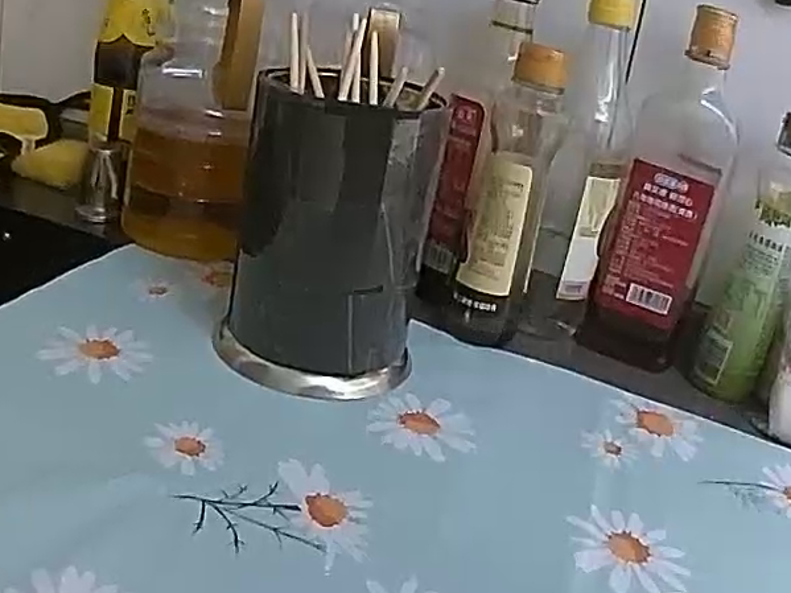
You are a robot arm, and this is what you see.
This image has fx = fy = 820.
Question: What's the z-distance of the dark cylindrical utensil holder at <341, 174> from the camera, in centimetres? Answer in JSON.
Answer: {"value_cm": 39.6}

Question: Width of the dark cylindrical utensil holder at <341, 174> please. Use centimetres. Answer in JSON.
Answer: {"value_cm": 9.9}

